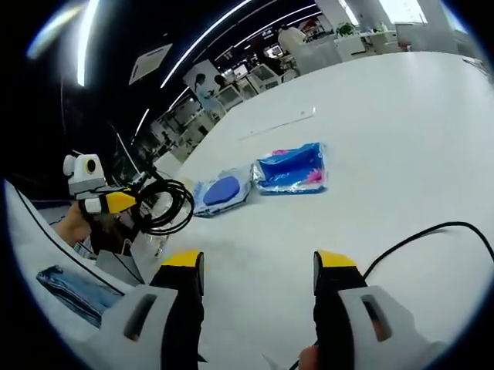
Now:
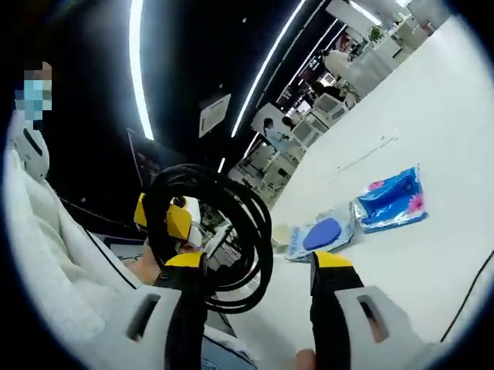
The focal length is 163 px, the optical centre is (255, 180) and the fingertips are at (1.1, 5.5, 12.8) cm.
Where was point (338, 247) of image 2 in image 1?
[234, 205]
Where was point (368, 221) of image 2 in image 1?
[265, 184]
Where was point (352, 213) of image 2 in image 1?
[251, 174]
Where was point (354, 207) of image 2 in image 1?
[254, 169]
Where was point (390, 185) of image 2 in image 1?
[292, 154]
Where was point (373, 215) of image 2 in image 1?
[271, 179]
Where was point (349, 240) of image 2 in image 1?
[244, 199]
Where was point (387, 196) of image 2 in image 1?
[287, 164]
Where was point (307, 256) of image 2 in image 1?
[206, 211]
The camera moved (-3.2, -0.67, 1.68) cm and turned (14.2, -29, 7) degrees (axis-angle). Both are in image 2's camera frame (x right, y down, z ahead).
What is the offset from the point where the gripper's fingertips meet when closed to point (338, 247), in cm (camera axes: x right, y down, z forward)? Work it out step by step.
Match in image 1: (234, 205)
Lens distortion: too large to triangulate
Depth by eye ≈ 25.7 cm
Right of the camera ≈ 15.6 cm
Down from the camera ≈ 12.7 cm
From the fingertips = (right, down, depth) − fingertips = (15.6, 12.7, 25.7) − (1.1, 5.5, 12.8) = (14.5, 7.2, 12.9) cm
Between the fingers? no
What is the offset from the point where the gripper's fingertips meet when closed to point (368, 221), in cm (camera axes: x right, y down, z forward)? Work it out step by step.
Match in image 1: (265, 184)
Lens distortion: too large to triangulate
Depth by eye ≈ 22.6 cm
Right of the camera ≈ 19.6 cm
Down from the camera ≈ 7.2 cm
From the fingertips = (right, down, depth) − fingertips = (19.6, 7.2, 22.6) − (1.1, 5.5, 12.8) = (18.5, 1.7, 9.8) cm
Between the fingers? no
